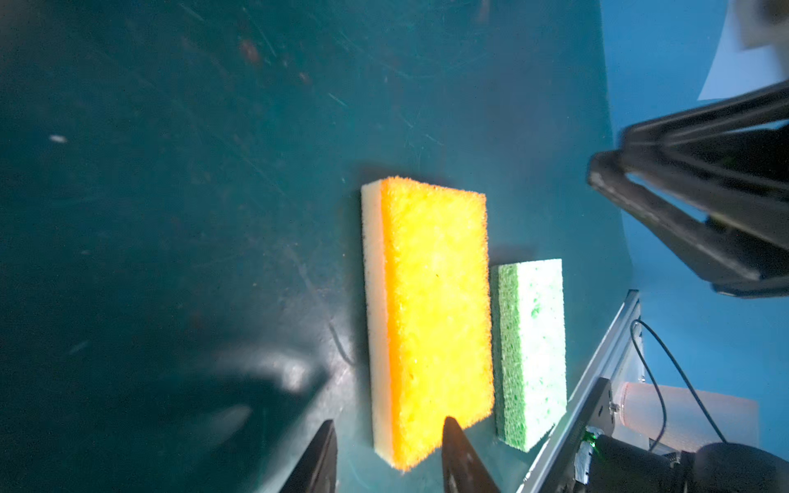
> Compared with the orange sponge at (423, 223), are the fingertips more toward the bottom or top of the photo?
Bottom.
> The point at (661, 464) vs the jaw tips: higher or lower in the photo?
Lower.
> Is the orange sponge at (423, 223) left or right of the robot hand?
Right.
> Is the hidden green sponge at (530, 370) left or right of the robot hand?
Right.
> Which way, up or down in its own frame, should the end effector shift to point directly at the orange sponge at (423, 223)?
Up.
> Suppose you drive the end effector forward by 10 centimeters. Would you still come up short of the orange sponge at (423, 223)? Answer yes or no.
No.
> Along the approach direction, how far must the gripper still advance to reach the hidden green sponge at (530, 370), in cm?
7.1 centimeters.
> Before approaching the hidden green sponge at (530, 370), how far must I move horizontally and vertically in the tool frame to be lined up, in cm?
Right: 9.3 centimeters / down: 4.9 centimeters.
